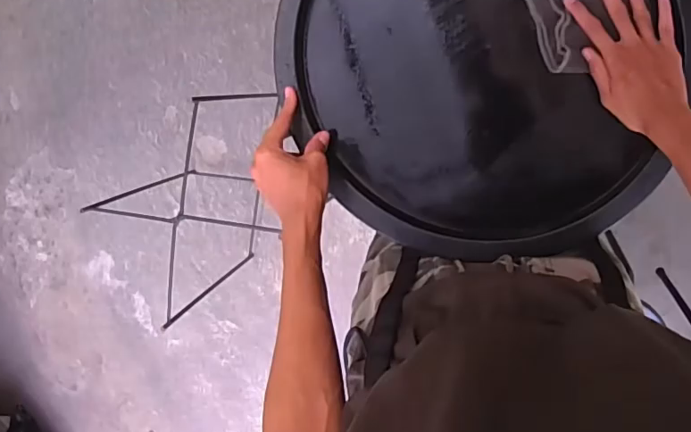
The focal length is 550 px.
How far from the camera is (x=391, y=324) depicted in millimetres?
518

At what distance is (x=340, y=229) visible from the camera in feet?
4.823

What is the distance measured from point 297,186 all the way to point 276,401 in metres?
0.208

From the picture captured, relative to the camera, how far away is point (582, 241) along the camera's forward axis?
22.24 inches

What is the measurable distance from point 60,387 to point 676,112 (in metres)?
2.182

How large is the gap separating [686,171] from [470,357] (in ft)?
0.884

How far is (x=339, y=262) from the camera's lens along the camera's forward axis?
1449 mm

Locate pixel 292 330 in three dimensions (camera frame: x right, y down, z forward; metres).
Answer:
(-0.046, 0.094, 0.454)

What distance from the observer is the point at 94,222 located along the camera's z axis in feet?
5.410

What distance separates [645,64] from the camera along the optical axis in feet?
1.564

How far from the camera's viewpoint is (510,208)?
25.24 inches

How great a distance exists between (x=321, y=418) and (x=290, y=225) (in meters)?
0.187

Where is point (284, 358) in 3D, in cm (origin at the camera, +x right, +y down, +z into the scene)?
(-5.2, 11.5, 44.0)

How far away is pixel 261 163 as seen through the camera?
556 millimetres

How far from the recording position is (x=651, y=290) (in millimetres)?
1198

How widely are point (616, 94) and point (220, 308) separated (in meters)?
1.355

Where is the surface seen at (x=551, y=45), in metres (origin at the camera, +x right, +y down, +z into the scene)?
(0.208, -0.182, 0.528)
